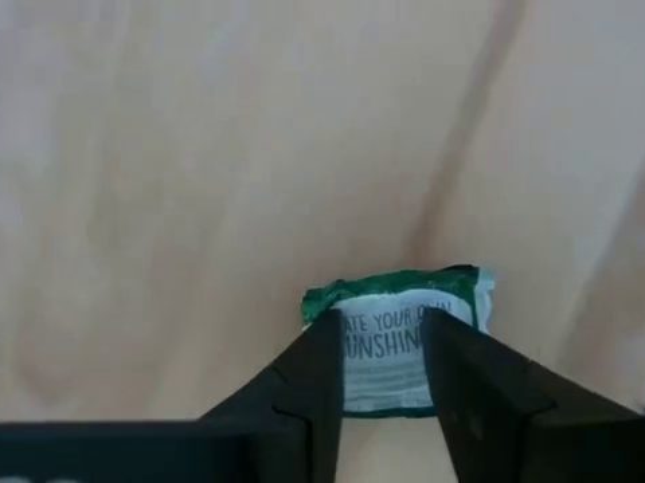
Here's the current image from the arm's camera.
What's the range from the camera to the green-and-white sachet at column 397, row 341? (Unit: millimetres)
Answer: 106
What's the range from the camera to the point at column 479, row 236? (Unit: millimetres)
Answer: 111
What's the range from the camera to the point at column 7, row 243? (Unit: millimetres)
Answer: 120
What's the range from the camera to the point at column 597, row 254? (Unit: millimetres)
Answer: 110
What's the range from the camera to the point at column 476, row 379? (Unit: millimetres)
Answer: 71
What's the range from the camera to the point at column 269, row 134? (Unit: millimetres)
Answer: 112
